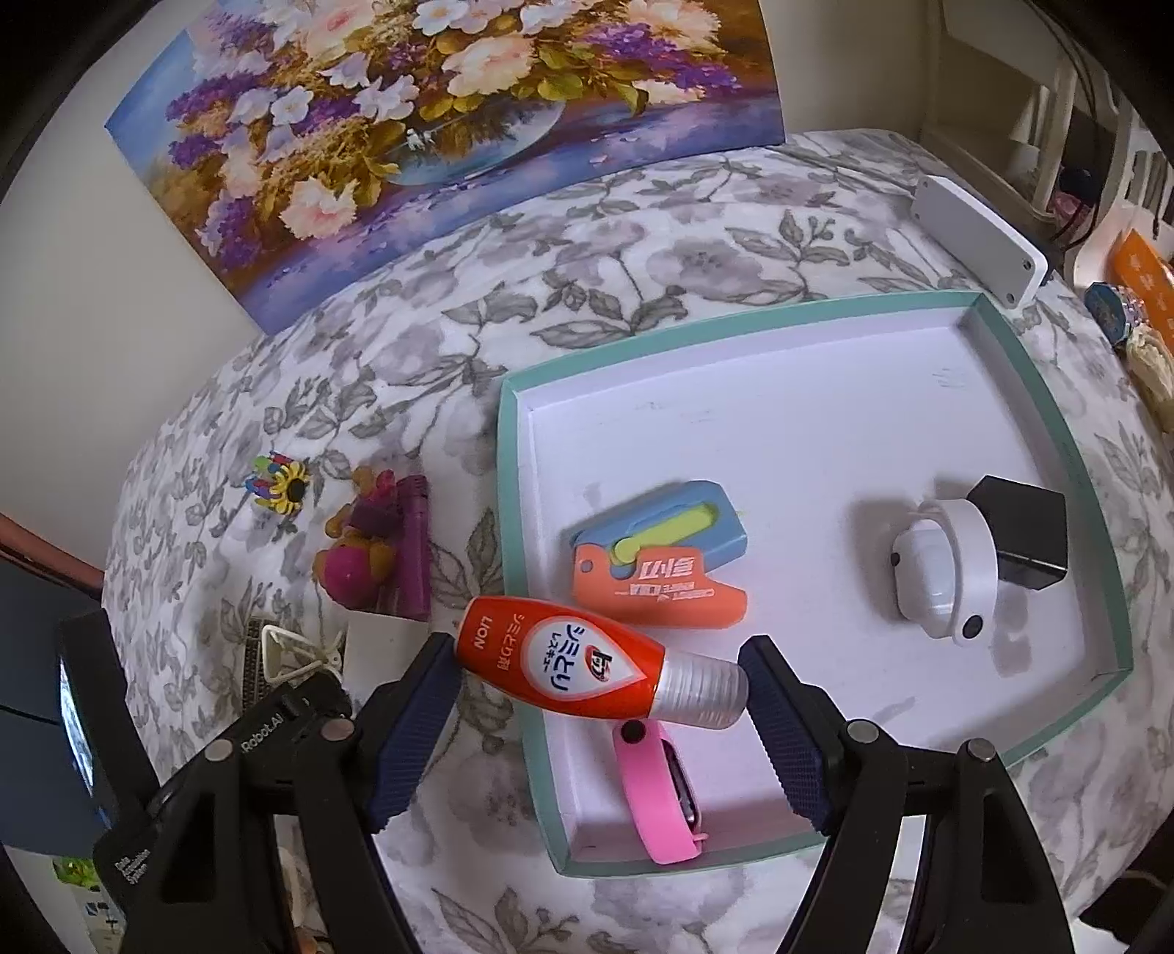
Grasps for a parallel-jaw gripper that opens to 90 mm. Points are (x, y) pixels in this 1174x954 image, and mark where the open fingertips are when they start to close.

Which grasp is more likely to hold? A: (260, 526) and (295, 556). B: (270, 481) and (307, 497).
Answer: B

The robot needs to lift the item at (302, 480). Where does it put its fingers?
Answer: [[273, 522], [304, 457]]

